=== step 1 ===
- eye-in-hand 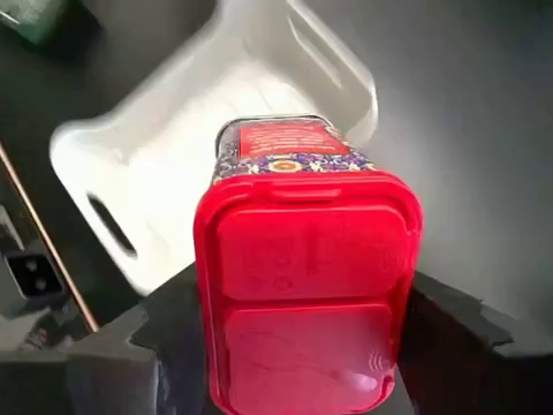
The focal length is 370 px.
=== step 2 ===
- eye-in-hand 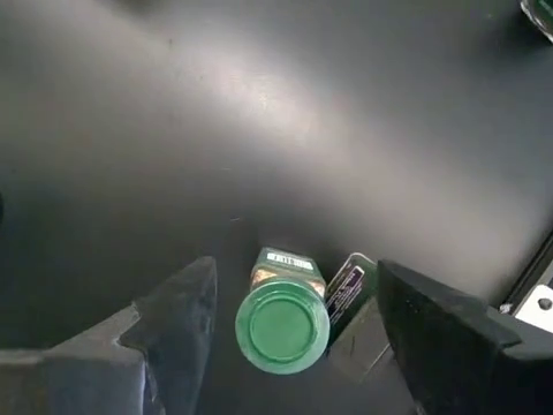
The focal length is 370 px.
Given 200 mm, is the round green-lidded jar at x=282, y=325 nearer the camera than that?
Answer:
Yes
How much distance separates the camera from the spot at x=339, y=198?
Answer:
275 mm
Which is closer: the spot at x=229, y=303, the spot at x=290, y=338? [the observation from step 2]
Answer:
The spot at x=290, y=338
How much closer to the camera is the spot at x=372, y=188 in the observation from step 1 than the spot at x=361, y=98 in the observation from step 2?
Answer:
199 mm
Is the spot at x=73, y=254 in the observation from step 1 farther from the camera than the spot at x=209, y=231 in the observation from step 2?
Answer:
Yes
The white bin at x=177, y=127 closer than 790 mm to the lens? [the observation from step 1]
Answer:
Yes
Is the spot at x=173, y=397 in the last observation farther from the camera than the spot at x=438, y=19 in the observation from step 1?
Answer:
No
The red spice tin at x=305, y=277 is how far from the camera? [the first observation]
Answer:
77 mm
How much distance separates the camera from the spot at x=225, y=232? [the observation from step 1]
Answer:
73 mm
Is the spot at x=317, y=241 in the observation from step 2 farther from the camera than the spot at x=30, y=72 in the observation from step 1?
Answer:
No
